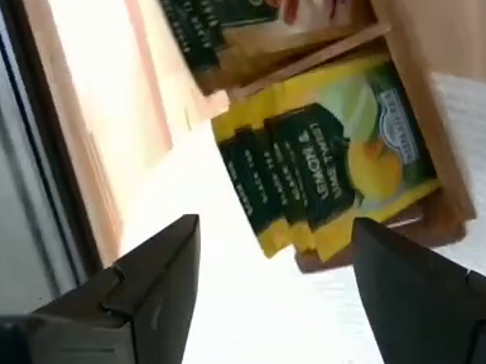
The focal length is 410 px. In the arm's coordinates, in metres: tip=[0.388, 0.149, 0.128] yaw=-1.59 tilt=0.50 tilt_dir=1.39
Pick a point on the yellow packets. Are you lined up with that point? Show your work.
Yellow packets: at (326, 170)
Spot straight below the gripper: (344, 179)
Error right in the picture ≈ -0.007 m
Error up in the picture ≈ 0.003 m
Picture right, in the arm's axes = (cos(yaw), sin(yaw)) = (cos(-1.59), sin(-1.59)) = (-0.019, -1.000)
Picture up, in the arm's axes = (-sin(yaw), cos(yaw)) = (1.000, -0.019)
Move = error right × picture right + error up × picture up = -0.007 × (-0.019, -1.000) + 0.003 × (1.000, -0.019) = (0.003, 0.007) m
Goal = tip + move = (0.388, 0.149) + (0.003, 0.007) = (0.391, 0.156) m
Length of the move = √(0.003² + 0.007²) = 0.008 m
Lined up (within 0.02 m)? 0.008 < 0.02, so yes
